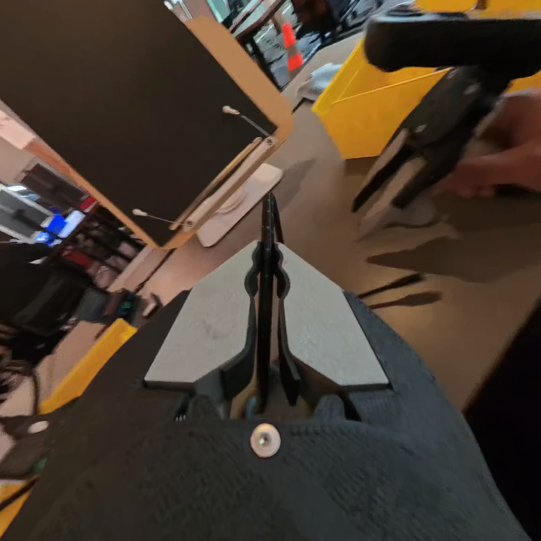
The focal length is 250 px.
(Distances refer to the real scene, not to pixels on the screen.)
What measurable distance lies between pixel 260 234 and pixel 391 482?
41.4cm

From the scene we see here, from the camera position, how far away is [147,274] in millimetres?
615

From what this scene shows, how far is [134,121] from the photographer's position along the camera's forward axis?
395 mm

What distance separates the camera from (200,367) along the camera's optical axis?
68 mm

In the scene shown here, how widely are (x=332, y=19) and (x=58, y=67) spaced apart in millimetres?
2689

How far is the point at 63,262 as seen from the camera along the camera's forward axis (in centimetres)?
194.0

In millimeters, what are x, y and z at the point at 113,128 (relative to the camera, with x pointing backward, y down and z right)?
(-393, -227, -252)

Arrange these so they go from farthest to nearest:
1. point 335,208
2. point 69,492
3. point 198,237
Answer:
1. point 198,237
2. point 335,208
3. point 69,492

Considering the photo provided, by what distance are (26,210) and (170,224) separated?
1779 millimetres

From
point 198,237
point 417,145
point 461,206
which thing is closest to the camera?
point 417,145

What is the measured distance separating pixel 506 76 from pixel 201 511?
0.278m

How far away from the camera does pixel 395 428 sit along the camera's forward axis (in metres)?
0.056

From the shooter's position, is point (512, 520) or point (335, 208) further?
point (335, 208)

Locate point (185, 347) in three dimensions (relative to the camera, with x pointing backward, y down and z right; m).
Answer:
(-0.074, 0.023, -0.025)

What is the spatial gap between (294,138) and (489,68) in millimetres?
433

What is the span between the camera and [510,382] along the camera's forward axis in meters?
0.185

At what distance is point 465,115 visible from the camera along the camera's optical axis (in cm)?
17.9

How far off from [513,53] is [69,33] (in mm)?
566

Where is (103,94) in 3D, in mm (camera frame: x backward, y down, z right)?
(-387, -279, -265)

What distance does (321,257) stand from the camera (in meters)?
0.337

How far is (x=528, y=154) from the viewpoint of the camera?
189mm

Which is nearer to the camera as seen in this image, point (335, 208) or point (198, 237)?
point (335, 208)
